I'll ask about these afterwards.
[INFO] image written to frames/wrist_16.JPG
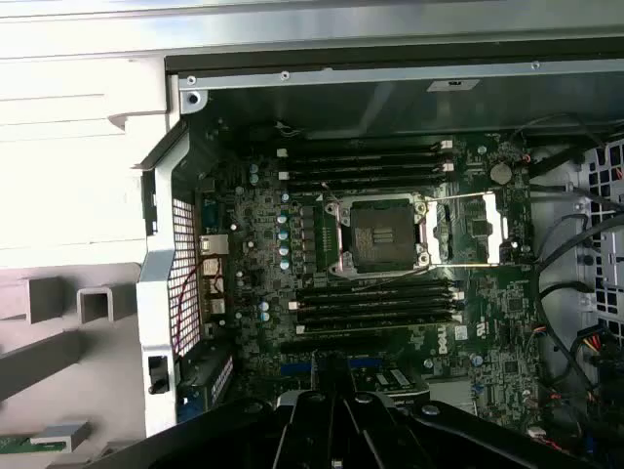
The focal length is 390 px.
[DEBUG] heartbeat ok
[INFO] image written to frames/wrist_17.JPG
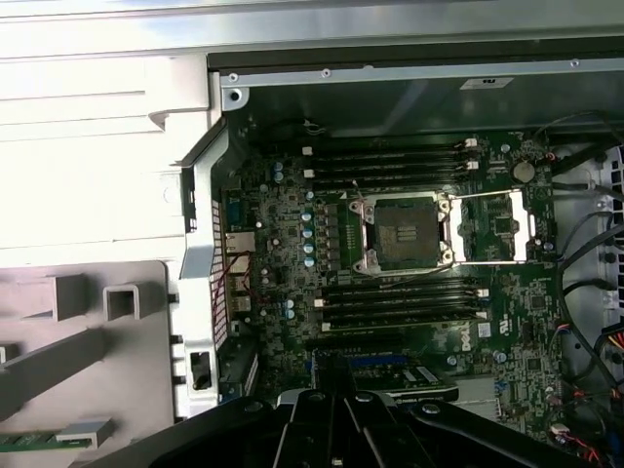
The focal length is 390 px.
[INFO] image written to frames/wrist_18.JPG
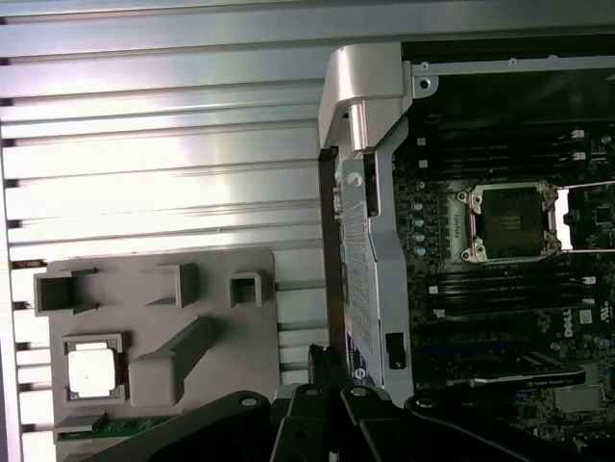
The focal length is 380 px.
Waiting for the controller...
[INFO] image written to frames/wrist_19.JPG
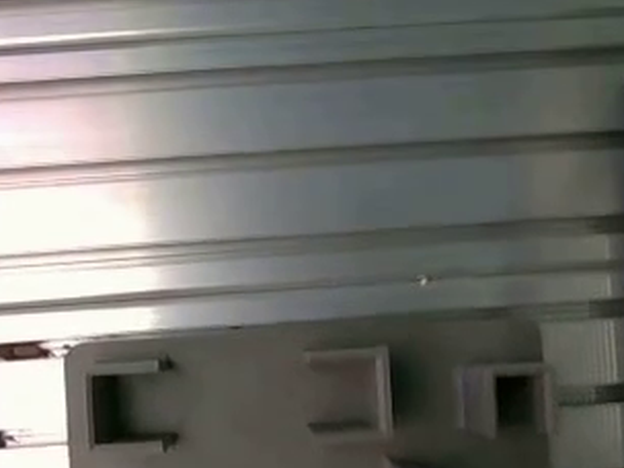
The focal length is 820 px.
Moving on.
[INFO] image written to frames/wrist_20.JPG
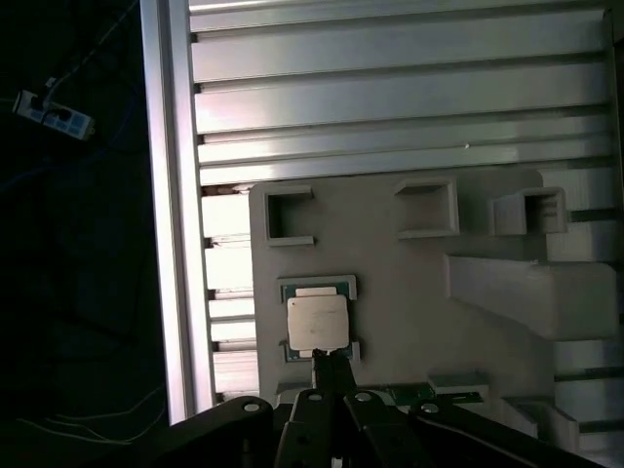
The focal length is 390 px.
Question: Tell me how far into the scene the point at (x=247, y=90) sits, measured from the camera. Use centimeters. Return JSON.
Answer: {"estimate_cm": 29.5}

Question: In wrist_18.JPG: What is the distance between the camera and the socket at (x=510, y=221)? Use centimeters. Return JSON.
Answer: {"estimate_cm": 35.9}

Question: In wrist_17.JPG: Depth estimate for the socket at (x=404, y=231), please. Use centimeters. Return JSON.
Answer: {"estimate_cm": 35.6}

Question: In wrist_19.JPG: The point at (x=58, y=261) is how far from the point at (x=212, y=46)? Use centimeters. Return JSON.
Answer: {"estimate_cm": 12.2}

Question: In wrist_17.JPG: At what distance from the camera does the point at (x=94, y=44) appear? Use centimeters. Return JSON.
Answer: {"estimate_cm": 36.8}

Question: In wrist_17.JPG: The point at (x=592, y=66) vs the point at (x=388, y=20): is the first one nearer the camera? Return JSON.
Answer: {"estimate": true}

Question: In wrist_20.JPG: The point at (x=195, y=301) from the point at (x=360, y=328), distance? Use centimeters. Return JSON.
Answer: {"estimate_cm": 12.7}

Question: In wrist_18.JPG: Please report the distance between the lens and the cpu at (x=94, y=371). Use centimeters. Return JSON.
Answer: {"estimate_cm": 34.7}

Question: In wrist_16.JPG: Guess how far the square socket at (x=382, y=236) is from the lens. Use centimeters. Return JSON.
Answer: {"estimate_cm": 35.5}

